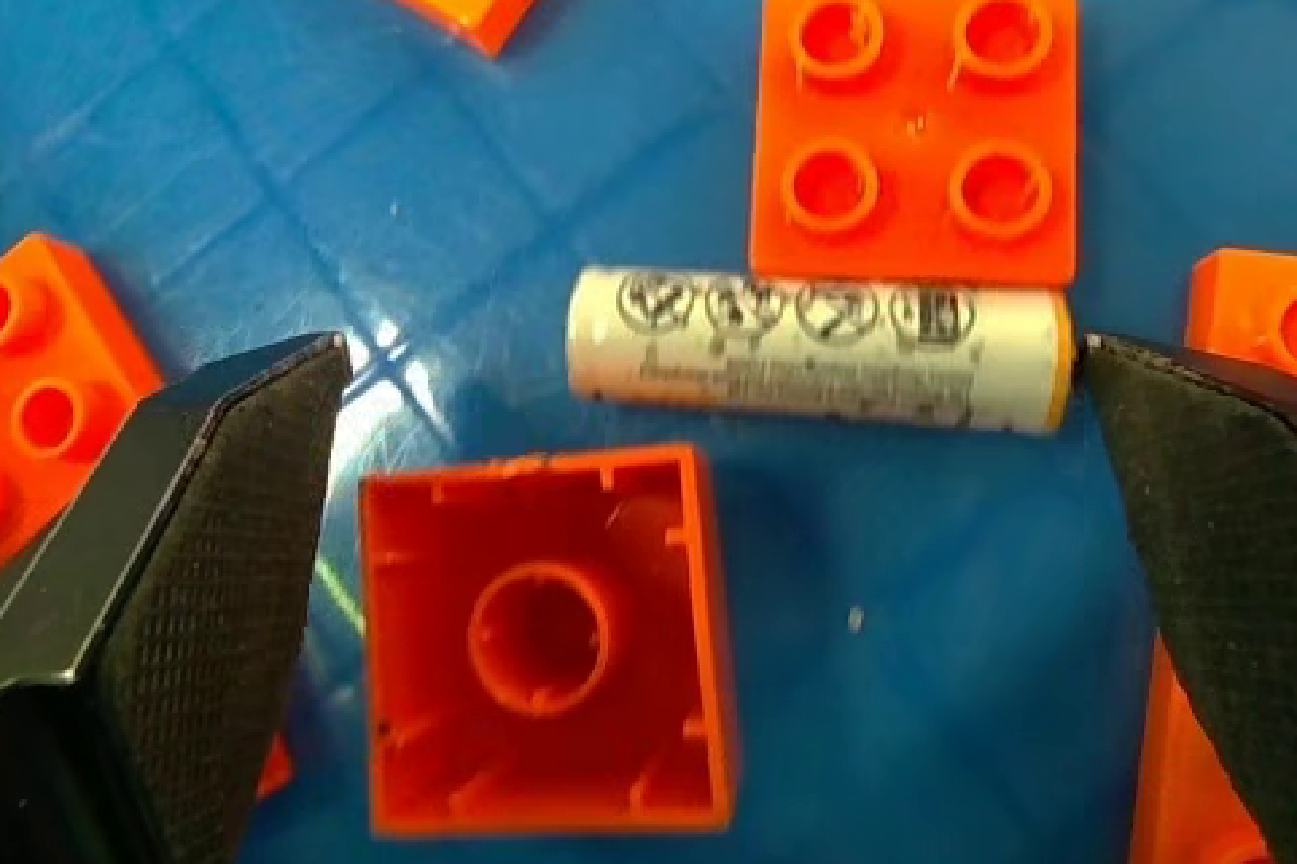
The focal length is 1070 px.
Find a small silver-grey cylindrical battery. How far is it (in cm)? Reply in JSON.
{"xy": [865, 351], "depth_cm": 10.5}
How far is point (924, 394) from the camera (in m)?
0.10
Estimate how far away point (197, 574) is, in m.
0.07
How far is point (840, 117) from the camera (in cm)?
11.5
